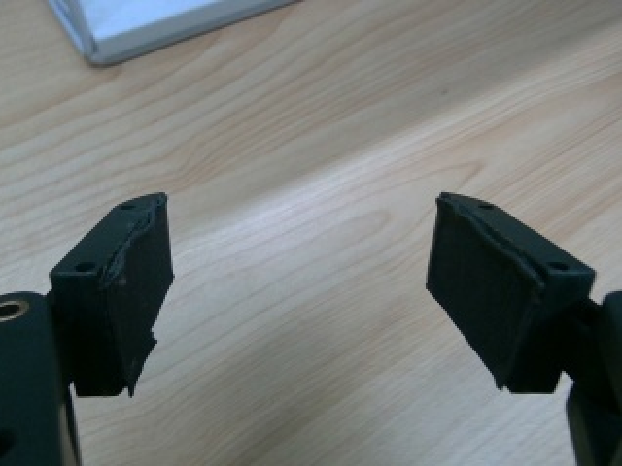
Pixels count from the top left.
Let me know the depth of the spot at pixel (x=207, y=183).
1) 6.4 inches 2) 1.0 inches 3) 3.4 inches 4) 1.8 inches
1
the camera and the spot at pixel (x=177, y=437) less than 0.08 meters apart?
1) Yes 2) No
2
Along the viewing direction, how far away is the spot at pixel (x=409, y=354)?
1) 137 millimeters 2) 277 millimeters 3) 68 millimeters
1
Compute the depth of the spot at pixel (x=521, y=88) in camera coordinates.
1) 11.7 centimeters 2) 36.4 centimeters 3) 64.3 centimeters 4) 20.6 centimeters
4
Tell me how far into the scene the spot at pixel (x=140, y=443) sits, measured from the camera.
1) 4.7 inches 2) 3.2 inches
1
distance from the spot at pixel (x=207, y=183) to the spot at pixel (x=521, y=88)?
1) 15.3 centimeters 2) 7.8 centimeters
1
